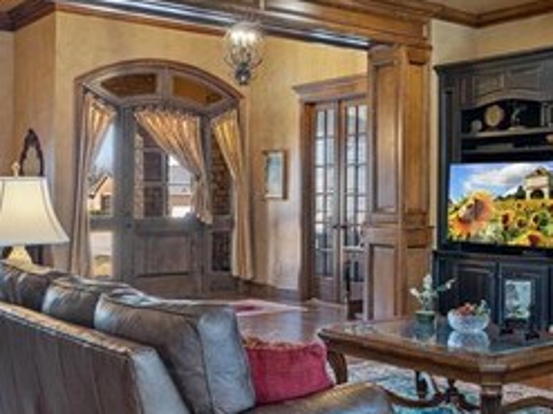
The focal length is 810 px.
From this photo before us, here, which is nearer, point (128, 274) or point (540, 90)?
point (540, 90)

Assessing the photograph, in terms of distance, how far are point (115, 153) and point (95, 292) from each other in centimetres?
710

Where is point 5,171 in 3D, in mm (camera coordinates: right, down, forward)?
(-3212, -431, 10538)

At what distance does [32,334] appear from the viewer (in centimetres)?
296

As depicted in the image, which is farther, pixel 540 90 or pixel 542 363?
pixel 540 90

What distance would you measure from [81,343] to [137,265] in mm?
7682

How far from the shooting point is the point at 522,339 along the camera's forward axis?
4.07m

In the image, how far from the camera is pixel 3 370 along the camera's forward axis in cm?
336

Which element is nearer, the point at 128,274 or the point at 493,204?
the point at 493,204

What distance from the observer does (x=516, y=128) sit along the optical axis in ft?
22.2

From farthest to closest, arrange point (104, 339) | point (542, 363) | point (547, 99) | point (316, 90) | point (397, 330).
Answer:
point (316, 90)
point (547, 99)
point (397, 330)
point (542, 363)
point (104, 339)

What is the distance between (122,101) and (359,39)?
12.2 ft

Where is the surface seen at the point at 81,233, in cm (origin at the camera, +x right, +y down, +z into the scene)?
(-211, 30, 952)

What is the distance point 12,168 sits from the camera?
34.3ft

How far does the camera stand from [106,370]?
2.43m

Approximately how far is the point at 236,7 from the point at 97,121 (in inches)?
153

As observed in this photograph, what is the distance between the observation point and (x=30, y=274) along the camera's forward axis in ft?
11.8

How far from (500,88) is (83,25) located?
4.86 m

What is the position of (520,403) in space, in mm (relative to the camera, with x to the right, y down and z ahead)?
(1253, 1015, 4015)

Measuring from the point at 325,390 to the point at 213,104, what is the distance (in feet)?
27.0

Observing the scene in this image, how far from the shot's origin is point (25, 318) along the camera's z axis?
3.06 meters

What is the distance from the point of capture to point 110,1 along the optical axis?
232 inches

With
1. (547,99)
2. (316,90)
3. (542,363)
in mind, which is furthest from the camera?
(316,90)
